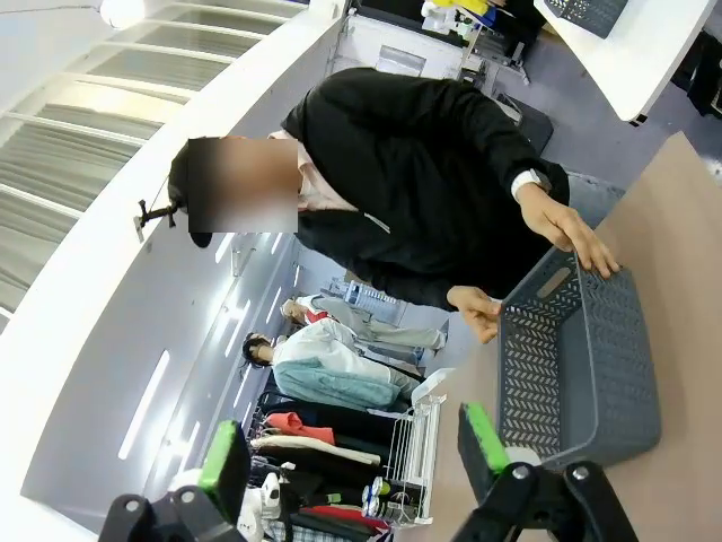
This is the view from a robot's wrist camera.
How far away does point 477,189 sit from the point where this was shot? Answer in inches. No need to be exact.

I'd estimate 30 inches.

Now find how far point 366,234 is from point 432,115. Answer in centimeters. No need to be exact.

They're about 27 centimeters apart.

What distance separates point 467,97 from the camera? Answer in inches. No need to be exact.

Approximately 28 inches.

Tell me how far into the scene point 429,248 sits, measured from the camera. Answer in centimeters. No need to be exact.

About 82 centimeters from the camera.

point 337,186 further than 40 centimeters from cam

Yes

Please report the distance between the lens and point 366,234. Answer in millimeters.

Depth: 828 millimeters.

